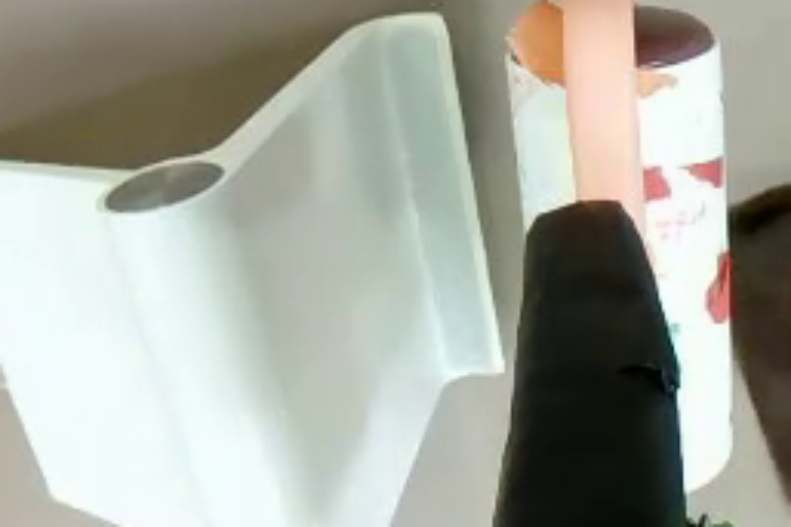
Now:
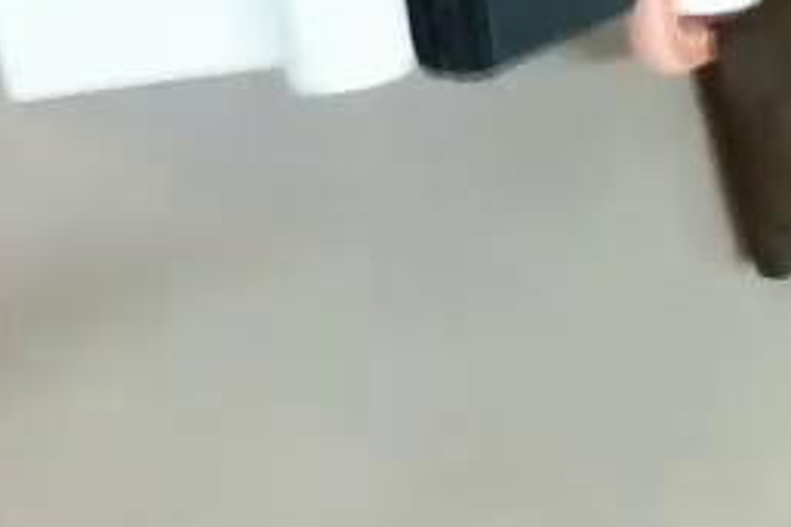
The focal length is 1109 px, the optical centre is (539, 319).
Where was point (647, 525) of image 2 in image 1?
out of view
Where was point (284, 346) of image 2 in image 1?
out of view
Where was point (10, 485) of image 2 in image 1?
out of view
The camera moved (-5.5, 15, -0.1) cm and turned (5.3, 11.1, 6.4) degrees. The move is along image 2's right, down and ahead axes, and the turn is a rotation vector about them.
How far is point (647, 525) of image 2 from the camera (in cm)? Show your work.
Match in image 1: out of view, so can't triangulate
Depth by eye ≈ 44.6 cm
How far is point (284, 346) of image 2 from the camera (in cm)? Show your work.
Match in image 1: out of view, so can't triangulate
Depth by eye ≈ 32.4 cm
